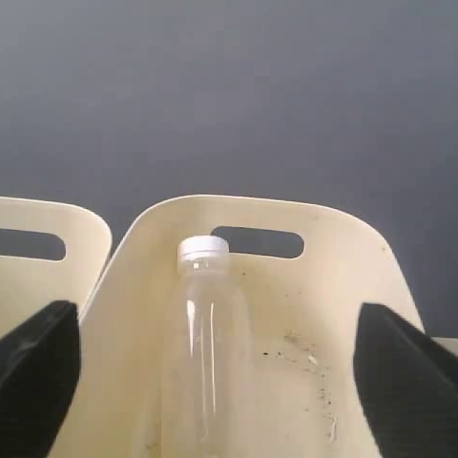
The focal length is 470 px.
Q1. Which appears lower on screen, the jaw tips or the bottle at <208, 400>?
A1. the bottle at <208, 400>

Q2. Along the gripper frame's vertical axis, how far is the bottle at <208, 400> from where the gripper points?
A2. down by 0.197 m

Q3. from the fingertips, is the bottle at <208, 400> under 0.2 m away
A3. no

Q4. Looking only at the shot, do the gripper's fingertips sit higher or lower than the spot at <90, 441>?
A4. higher

